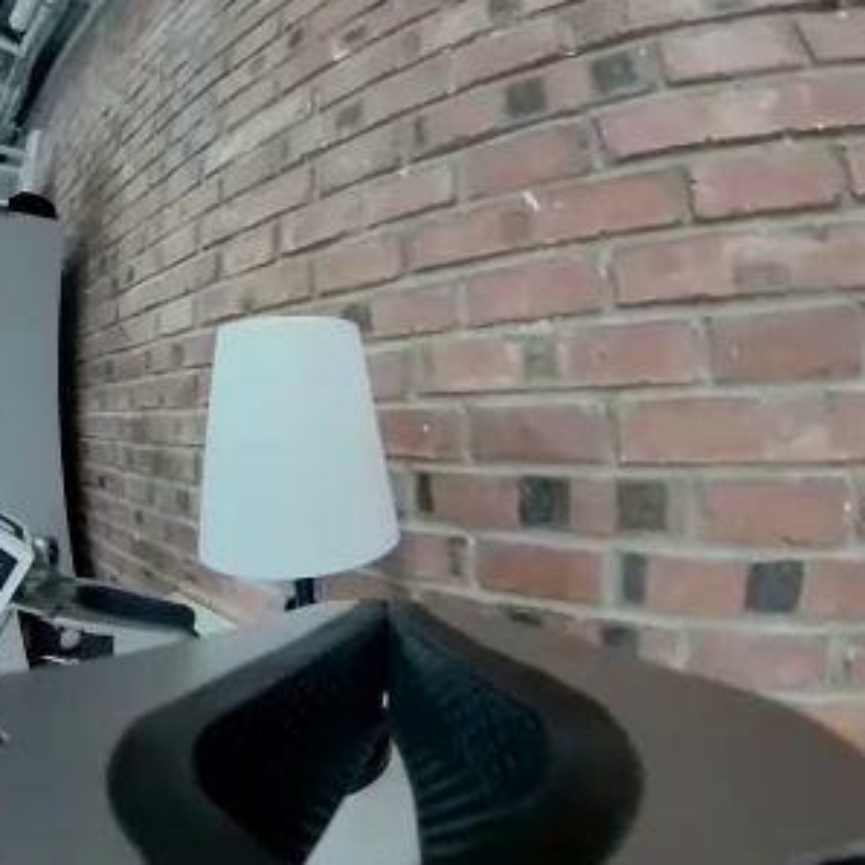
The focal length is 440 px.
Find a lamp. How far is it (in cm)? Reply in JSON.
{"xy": [297, 486], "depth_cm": 28.7}
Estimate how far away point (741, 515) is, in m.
0.26
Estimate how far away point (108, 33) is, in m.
1.02
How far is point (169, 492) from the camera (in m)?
0.69
